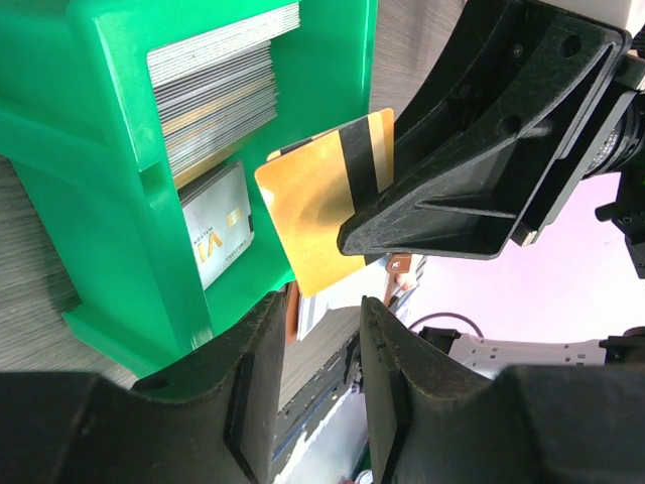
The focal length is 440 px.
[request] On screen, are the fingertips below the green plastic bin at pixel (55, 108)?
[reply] Yes.
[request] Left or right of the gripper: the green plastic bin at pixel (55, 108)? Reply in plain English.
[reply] Easy: left.
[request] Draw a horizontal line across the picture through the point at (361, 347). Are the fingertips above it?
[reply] Yes.
